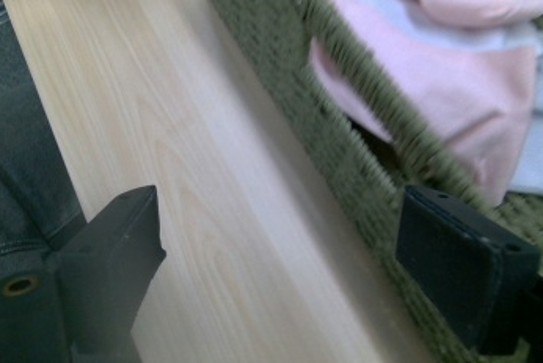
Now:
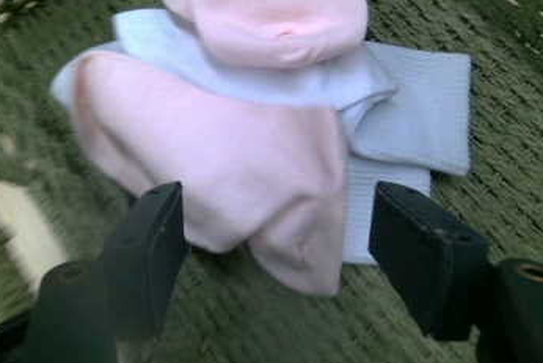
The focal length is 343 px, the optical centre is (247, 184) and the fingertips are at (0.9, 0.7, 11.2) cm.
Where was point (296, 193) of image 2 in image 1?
[492, 109]
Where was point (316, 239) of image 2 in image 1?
[496, 151]
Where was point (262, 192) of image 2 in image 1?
[464, 106]
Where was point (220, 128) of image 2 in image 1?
[425, 60]
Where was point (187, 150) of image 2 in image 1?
[405, 70]
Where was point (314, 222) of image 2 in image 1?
[501, 135]
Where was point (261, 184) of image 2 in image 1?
[463, 100]
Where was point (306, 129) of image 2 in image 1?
[500, 66]
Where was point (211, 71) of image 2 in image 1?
[409, 26]
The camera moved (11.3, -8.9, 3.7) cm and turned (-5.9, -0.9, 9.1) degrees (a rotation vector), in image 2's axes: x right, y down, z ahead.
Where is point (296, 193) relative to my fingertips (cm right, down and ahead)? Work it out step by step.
Same point in image 1: (492, 109)
Lens distortion: small
With the camera's turn undone = (492, 109) rotated by (5.9, 0.9, -9.1) degrees = (490, 29)
Disparity in x = 490 - 296 = 194 px
Pixels from centre = 490 - 247 = 243 px
Depth = (focal length * move right - pixels from centre * move ahead) / disparity = (343 * 11.3 - 243 * 3.7) / 194 = (3875.9 - 899.1) / 194 = 2976.8 / 194 = 15.3 cm
Right of the camera = (x - centre x) * depth / focal length = (296 - 247) * 15.3 / 343 = 2.2 cm
Down from the camera = (y - centre y) * depth / focal length = (193 - 184) * 15.3 / 343 = 0.4 cm
Offset = (right, down, depth) - fingertips = (2.2, 0.4, 15.3) - (0.9, 0.7, 11.2) = (1.3, -0.3, 4.1) cm
Between the fingers? no
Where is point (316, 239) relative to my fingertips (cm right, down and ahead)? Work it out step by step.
Same point in image 1: (496, 151)
Lens distortion: small
With the camera's turn undone = (496, 151) rotated by (5.9, 0.9, -9.1) degrees = (498, 73)
Disparity in x = 498 - 316 = 182 px
Pixels from centre = 498 - 247 = 251 px
Depth = (focal length * move right - pixels from centre * move ahead) / disparity = (343 * 11.3 - 251 * 3.7) / 182 = (3875.9 - 928.7) / 182 = 2947.2 / 182 = 16.2 cm
Right of the camera = (x - centre x) * depth / focal length = (316 - 247) * 16.2 / 343 = 3.3 cm
Down from the camera = (y - centre y) * depth / focal length = (239 - 184) * 16.2 / 343 = 2.6 cm
Offset = (right, down, depth) - fingertips = (3.3, 2.6, 16.2) - (0.9, 0.7, 11.2) = (2.4, 1.9, 5.0) cm
Between the fingers? no
